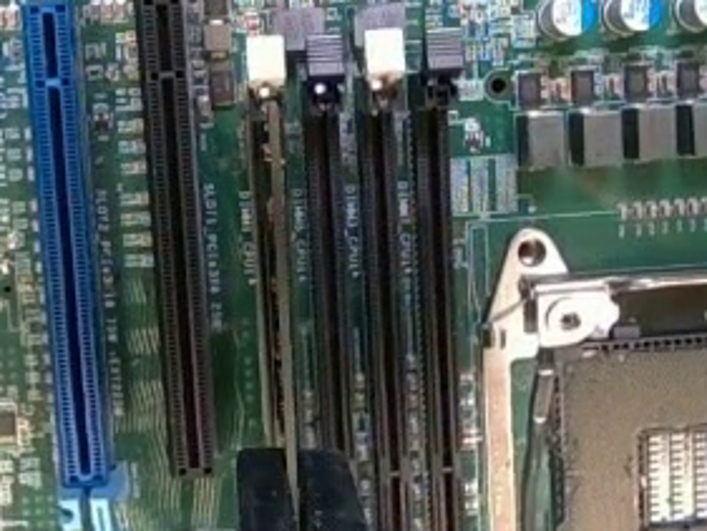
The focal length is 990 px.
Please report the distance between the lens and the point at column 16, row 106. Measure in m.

The point at column 16, row 106 sits about 0.181 meters away.

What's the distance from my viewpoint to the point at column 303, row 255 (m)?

The camera is 0.192 meters from the point at column 303, row 255.

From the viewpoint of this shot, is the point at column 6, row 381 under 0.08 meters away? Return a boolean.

false

